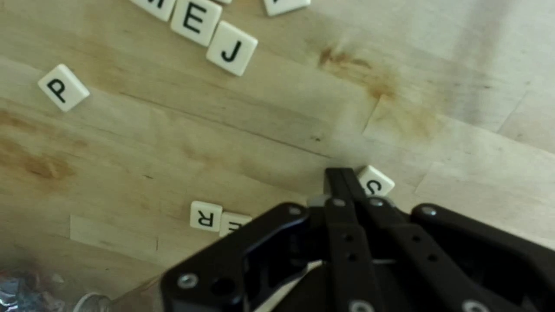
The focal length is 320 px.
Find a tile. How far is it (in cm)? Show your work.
Pixel: (378, 181)
Edges: (356, 171), (388, 193)
Apparent size = √((388 - 356)² + (193 - 171)²) = 39 px
Actual size ≈ 2.3 cm
Distance = focal length · actual size / apparent size = 320 · 2.3 / 39 = 18.9 cm
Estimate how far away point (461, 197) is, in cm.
17.6
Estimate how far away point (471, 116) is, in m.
0.154
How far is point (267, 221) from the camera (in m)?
0.113
